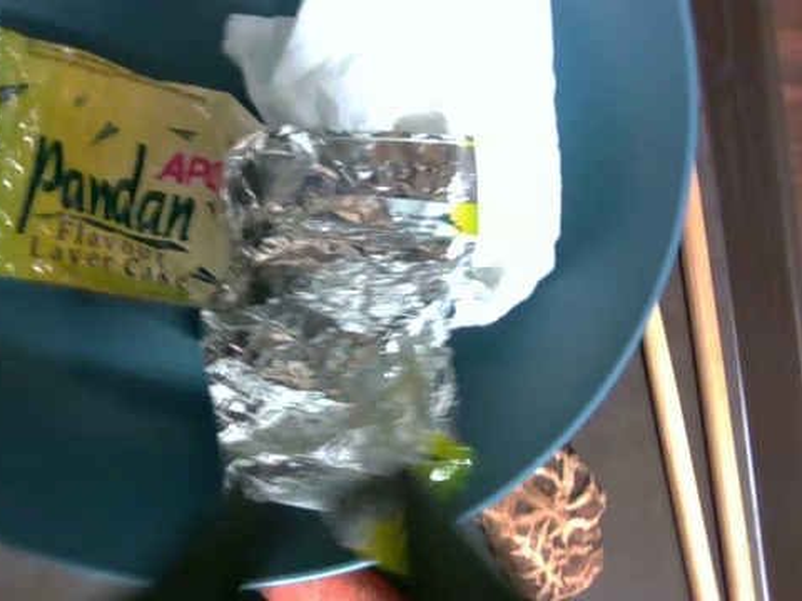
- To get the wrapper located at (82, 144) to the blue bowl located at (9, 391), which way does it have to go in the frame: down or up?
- Down.
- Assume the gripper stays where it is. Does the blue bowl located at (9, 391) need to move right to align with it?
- Yes.
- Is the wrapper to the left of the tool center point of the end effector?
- Yes.
